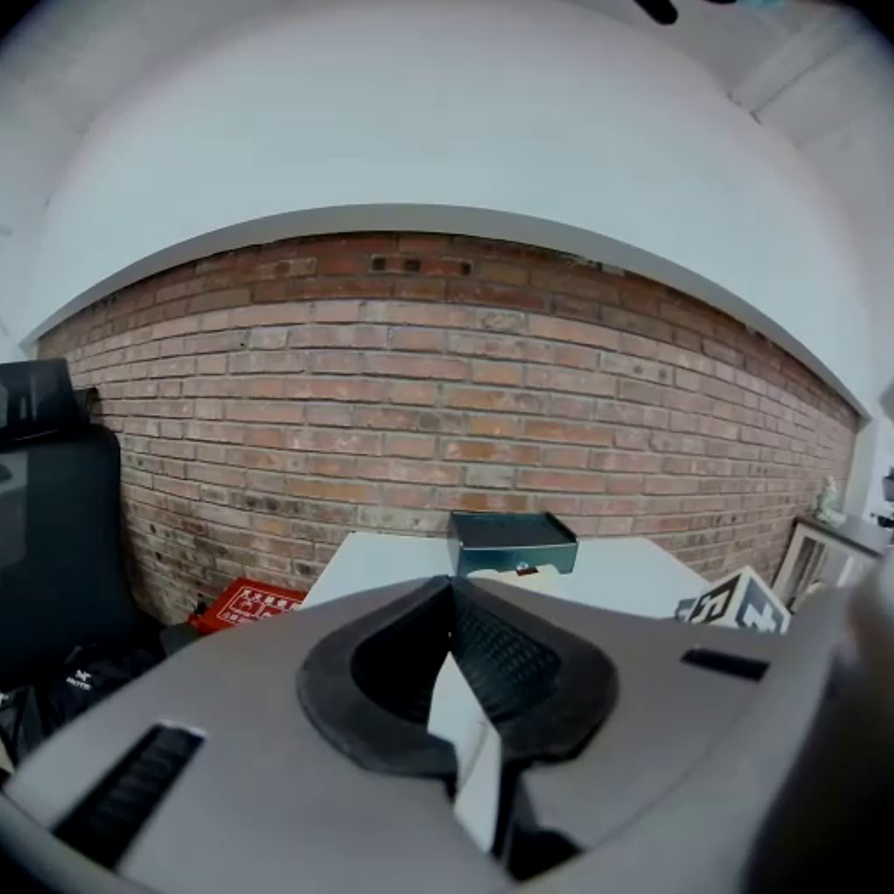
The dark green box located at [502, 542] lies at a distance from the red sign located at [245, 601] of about 27.5 inches.
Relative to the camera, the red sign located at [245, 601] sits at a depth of 21.6 inches.
